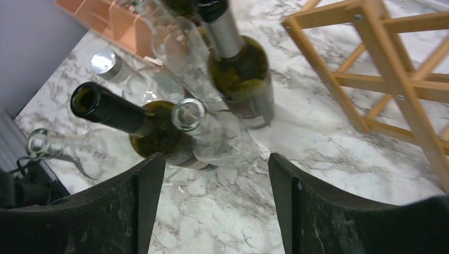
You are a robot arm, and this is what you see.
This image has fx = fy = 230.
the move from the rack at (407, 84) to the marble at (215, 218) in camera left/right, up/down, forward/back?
Left 19.9 cm, down 20.5 cm and forward 18.5 cm.
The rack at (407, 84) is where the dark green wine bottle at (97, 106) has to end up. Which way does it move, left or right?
Right.
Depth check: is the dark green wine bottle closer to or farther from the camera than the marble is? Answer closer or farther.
Closer.
